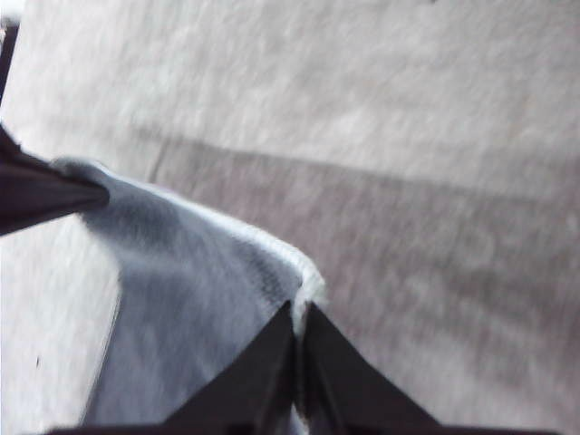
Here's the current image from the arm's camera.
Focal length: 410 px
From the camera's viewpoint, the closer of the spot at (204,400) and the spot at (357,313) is the spot at (204,400).
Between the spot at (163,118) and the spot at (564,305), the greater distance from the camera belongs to the spot at (163,118).
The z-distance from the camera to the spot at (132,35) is 36.8 cm.
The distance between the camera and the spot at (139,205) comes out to 23.0 cm.
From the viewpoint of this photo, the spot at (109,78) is 39.2 cm away.
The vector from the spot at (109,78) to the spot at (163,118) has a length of 13.1 cm.
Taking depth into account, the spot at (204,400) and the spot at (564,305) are 10.6 cm apart.
